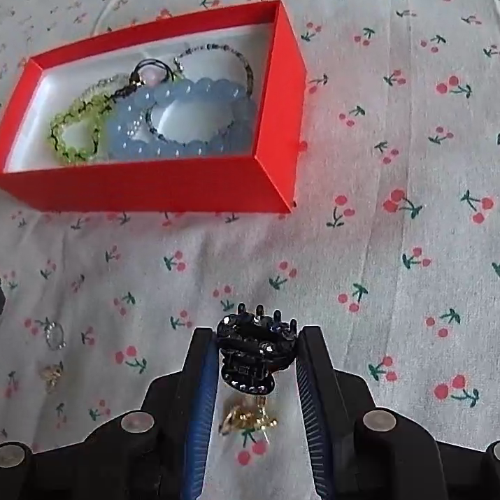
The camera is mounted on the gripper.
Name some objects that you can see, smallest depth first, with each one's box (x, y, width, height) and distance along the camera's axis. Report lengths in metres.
- blue bead bracelet: [104, 78, 153, 82]; 0.210 m
- silver ring: [44, 321, 22, 29]; 0.225 m

